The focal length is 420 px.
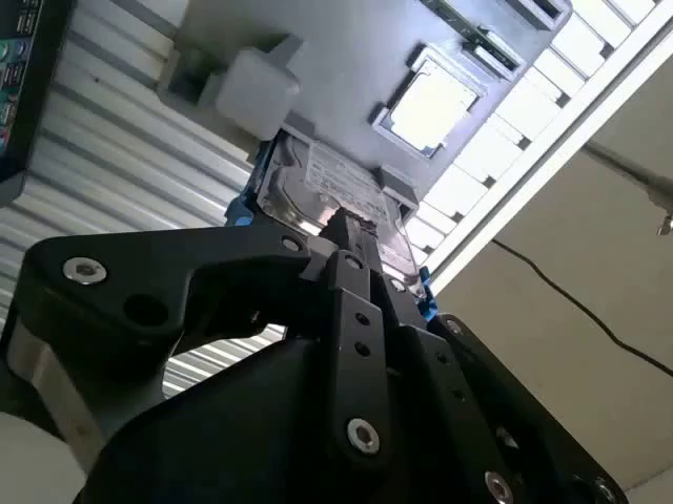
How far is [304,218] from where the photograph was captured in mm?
193

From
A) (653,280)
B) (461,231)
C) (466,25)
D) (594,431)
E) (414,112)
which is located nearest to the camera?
(466,25)

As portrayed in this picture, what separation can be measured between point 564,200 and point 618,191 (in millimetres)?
161

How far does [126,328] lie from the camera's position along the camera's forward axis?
6.6 cm

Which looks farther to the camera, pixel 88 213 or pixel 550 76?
pixel 88 213

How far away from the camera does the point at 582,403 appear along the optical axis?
72.21 inches

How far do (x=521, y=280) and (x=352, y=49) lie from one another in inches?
52.00

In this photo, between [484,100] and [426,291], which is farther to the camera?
[484,100]

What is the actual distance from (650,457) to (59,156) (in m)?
2.822

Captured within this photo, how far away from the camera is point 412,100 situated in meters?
0.288

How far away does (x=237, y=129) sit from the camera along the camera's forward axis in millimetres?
311

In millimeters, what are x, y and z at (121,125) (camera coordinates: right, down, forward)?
(-162, -94, 314)

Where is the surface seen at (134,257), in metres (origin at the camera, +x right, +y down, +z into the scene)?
(-0.039, 0.002, 0.080)

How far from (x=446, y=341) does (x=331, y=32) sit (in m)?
0.244

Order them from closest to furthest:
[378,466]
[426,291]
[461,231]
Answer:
[378,466] → [426,291] → [461,231]

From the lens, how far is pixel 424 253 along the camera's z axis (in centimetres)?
37.9

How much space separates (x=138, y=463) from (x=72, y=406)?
0.069ft

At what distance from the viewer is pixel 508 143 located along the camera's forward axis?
32.5cm

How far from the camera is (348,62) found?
28.8 cm

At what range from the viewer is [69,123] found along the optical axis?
0.313 m

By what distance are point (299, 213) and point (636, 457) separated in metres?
2.708

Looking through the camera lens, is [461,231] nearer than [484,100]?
No

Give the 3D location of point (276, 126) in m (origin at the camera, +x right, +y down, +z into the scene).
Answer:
(-0.025, -0.052, 0.177)
